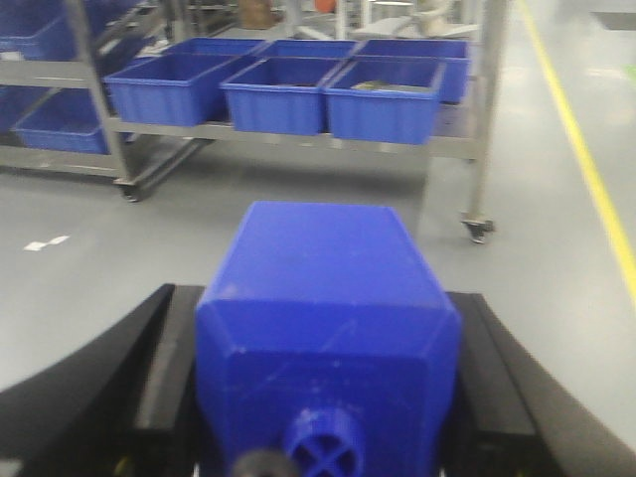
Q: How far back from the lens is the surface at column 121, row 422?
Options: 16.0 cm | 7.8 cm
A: 7.8 cm
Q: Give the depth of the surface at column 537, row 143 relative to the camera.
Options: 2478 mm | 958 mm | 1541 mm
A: 2478 mm
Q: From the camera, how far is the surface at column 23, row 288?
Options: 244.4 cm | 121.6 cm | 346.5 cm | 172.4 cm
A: 172.4 cm
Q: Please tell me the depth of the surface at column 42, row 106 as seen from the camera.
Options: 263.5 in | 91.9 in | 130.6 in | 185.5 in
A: 91.9 in
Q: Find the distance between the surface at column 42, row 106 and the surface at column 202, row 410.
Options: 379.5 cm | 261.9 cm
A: 261.9 cm
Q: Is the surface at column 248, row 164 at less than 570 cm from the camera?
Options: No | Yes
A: Yes
